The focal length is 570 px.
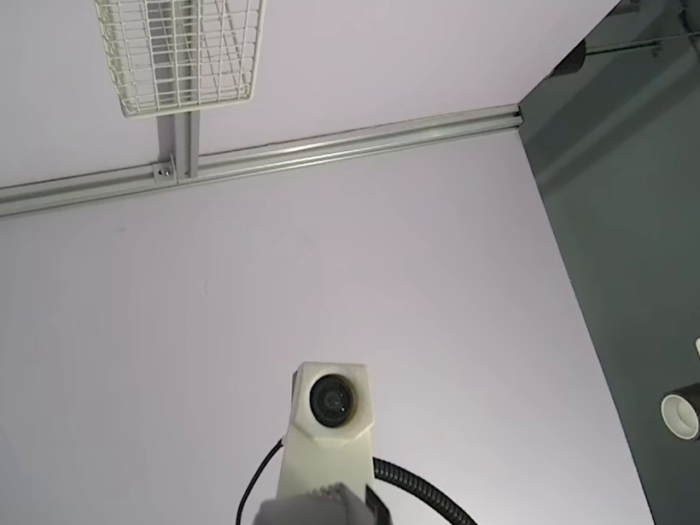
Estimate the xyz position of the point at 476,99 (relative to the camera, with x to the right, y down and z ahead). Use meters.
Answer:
(0.193, -0.238, 0.916)

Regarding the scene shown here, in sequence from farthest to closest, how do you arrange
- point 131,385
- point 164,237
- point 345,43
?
1. point 164,237
2. point 131,385
3. point 345,43

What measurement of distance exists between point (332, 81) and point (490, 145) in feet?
1.113

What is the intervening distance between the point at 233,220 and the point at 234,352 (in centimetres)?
17.7

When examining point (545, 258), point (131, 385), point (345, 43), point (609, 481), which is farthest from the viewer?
point (545, 258)

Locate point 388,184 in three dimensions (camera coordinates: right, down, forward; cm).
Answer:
(5.6, -11.2, 89.5)

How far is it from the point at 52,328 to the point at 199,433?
229 millimetres

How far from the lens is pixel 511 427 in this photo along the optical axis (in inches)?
33.01

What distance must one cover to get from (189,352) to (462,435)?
1.290ft

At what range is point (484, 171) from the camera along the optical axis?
3.106 feet

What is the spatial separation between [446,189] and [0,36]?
631 millimetres

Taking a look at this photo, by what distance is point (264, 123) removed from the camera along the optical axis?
78.3cm

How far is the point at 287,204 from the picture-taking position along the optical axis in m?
0.846

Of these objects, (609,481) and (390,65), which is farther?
(609,481)

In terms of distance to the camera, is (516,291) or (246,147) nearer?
(246,147)

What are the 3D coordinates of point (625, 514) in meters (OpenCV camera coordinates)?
(0.386, 0.335, 0.843)

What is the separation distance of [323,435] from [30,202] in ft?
2.144

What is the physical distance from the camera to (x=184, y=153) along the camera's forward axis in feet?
2.464

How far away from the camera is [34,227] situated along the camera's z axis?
29.31 inches

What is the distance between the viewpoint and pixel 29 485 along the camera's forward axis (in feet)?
2.174

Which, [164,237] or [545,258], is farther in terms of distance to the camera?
[545,258]

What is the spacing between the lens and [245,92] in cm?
37.8

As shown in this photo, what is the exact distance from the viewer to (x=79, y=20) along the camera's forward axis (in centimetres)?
51.3
